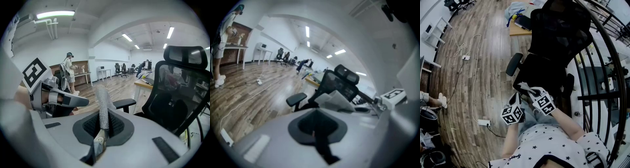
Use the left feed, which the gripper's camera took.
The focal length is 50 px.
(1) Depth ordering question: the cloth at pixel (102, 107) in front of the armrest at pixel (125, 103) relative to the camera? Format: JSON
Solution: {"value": true}
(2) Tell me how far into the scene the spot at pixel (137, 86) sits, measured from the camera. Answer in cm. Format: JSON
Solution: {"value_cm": 52.3}
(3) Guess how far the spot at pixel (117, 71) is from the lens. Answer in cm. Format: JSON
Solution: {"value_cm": 422.0}
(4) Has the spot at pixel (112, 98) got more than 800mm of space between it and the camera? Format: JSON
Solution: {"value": true}
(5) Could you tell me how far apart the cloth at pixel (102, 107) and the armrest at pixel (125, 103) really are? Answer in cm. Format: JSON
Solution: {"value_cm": 38.6}
